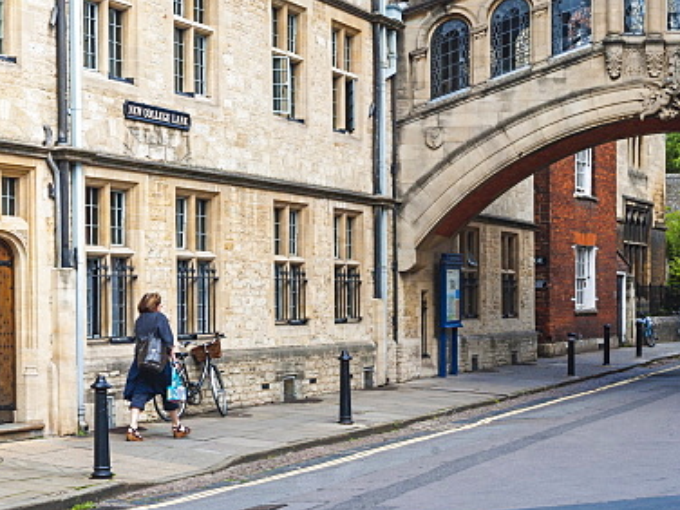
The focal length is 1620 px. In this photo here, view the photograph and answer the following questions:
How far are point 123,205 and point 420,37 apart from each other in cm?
1001

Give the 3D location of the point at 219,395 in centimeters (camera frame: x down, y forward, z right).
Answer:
(193, 2274, -165)

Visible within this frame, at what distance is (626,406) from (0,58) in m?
11.4

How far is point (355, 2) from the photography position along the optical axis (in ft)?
93.7

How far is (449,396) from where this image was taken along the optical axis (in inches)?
1047

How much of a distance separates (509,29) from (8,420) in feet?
45.2

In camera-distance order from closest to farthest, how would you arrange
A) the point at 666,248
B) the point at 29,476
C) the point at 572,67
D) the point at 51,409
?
the point at 29,476 → the point at 51,409 → the point at 572,67 → the point at 666,248

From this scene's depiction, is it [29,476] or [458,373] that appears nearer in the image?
[29,476]

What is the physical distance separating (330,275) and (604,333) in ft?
43.9

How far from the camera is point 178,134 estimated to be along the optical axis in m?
22.5

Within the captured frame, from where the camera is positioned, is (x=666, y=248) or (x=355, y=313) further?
(x=666, y=248)

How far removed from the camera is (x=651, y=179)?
55.5 metres

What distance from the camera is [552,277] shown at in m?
41.5

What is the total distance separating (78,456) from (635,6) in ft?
49.8

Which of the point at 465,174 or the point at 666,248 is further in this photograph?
the point at 666,248

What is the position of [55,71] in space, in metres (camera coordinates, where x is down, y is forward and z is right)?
(-2.22, 19.80, -3.41)

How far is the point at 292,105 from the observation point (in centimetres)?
2650

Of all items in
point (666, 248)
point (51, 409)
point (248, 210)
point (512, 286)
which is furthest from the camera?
point (666, 248)

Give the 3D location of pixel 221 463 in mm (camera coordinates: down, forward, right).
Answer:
(2183, 17285, -1228)

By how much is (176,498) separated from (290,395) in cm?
1071

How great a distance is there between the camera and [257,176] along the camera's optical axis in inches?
974

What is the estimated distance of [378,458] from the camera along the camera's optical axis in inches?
701

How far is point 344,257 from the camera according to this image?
28.4m
